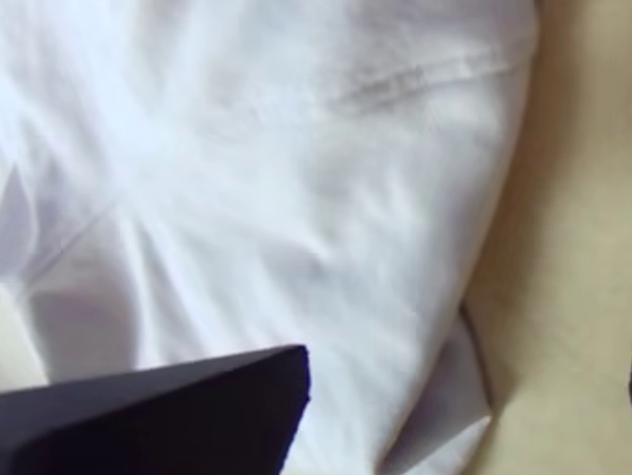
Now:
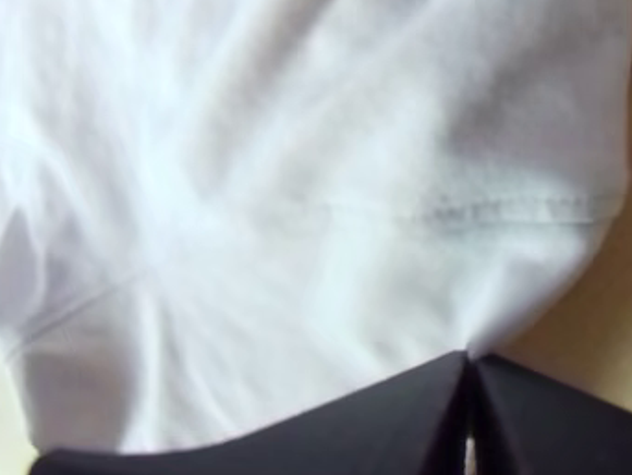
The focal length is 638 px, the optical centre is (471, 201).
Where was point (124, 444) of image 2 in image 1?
[132, 366]
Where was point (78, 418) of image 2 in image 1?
[88, 349]
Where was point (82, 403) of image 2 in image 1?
[89, 334]
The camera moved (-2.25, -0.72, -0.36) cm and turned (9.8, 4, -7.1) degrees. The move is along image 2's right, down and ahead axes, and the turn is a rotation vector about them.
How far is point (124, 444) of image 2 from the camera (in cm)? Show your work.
Match in image 1: (132, 366)
Lens distortion: too large to triangulate
Estimated depth ~ 17.0 cm
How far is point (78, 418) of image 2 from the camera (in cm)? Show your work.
Match in image 1: (88, 349)
Lens distortion: too large to triangulate
Estimated depth ~ 16.0 cm
